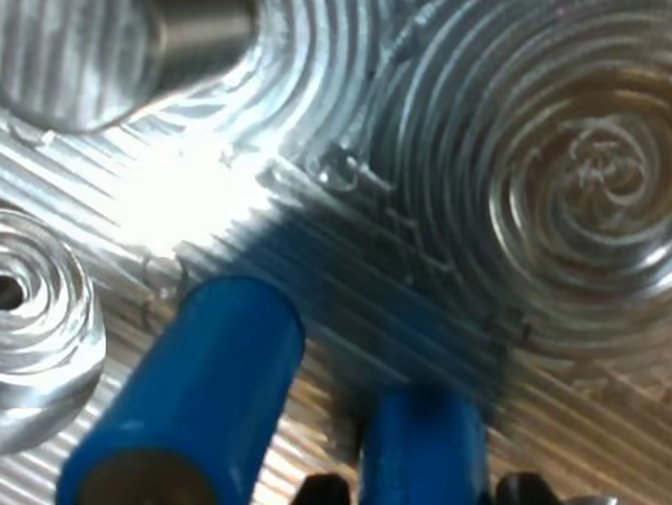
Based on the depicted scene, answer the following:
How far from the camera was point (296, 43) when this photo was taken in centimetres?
11.6

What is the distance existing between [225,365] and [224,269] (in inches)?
0.95

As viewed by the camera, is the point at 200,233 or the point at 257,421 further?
the point at 200,233

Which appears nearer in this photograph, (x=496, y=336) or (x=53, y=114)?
(x=53, y=114)

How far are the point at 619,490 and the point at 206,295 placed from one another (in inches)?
2.58

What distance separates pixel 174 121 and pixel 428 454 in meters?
0.053

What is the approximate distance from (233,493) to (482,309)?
0.163 ft

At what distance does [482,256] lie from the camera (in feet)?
0.403

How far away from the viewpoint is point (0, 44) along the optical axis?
7.9 centimetres

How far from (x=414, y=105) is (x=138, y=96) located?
4.7cm

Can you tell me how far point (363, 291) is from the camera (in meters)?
0.125

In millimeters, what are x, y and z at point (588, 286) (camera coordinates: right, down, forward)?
(34, 5, 123)

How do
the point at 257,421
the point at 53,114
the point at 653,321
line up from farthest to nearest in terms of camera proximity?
the point at 653,321, the point at 257,421, the point at 53,114

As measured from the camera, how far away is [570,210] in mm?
120

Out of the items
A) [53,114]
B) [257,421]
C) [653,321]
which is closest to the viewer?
[53,114]

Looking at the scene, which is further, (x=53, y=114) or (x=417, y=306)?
(x=417, y=306)

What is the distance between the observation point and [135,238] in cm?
12.5

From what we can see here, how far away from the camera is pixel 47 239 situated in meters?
0.125

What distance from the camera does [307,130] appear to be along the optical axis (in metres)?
0.119

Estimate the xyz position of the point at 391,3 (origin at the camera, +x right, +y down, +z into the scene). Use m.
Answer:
(0.007, -0.030, 0.114)

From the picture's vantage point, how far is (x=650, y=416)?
12.8 cm

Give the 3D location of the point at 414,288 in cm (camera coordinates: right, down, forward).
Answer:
(1.1, 0.5, 12.5)
